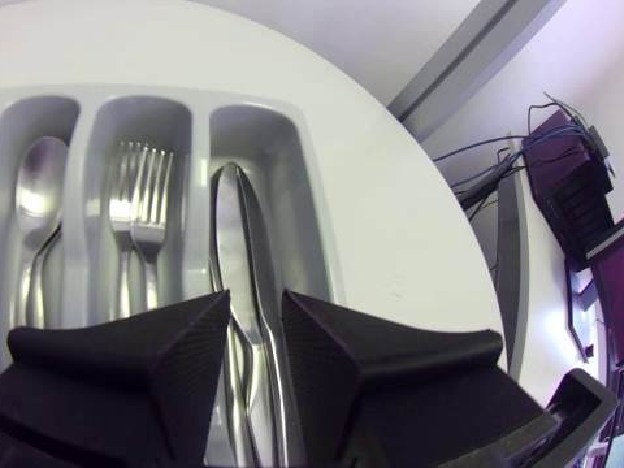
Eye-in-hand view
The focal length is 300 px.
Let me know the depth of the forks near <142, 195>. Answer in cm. Around 15.4 cm.
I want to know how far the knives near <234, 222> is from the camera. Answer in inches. Around 7.3 in.
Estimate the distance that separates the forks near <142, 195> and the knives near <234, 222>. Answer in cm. Around 6.2 cm.
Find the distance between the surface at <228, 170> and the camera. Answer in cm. Around 19.6 cm.
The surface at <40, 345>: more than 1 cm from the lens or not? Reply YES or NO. YES.
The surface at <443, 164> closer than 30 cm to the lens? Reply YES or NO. NO.
